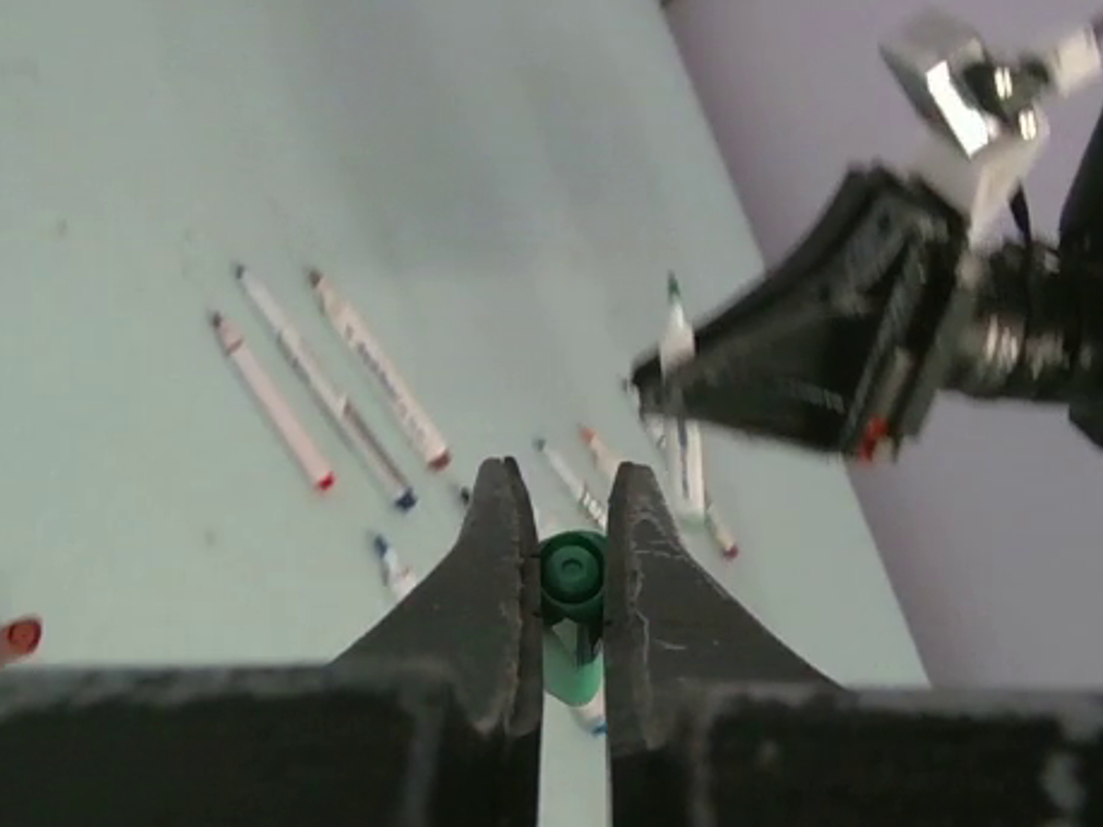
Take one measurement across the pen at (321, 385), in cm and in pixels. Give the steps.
Actual size ~ 13.2 cm
Endpoints: (236, 270), (411, 505)
Apparent size = sqrt((411 - 236)**2 + (505 - 270)**2) = 293 px
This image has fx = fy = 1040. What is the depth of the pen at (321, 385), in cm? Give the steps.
Distance from the camera = focal length * actual size / apparent size = 1040 * 13.2 / 293 = 46.9 cm
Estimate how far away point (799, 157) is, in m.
0.882
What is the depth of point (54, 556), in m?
0.357
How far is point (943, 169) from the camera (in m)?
0.365
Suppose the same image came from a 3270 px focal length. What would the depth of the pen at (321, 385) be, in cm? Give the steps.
Distance from the camera = focal length * actual size / apparent size = 3270 * 13.2 / 293 = 147.3 cm
